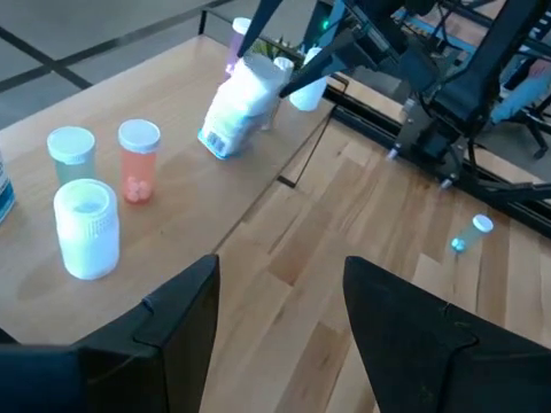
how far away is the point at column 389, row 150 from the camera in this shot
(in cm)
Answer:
Depth: 69.6 centimetres.
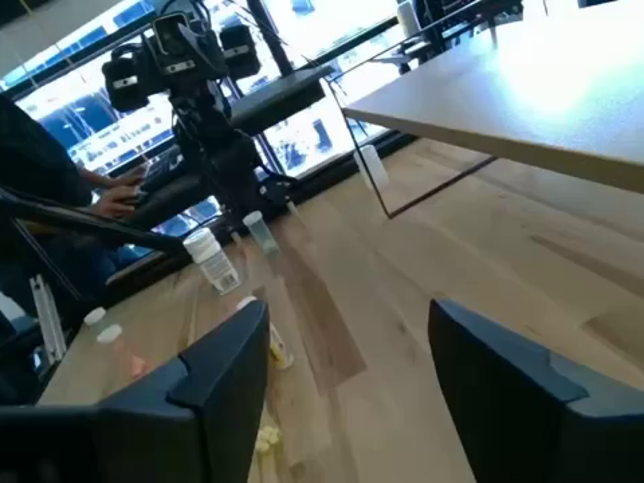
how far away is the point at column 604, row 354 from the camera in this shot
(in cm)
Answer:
Depth: 26.1 centimetres.
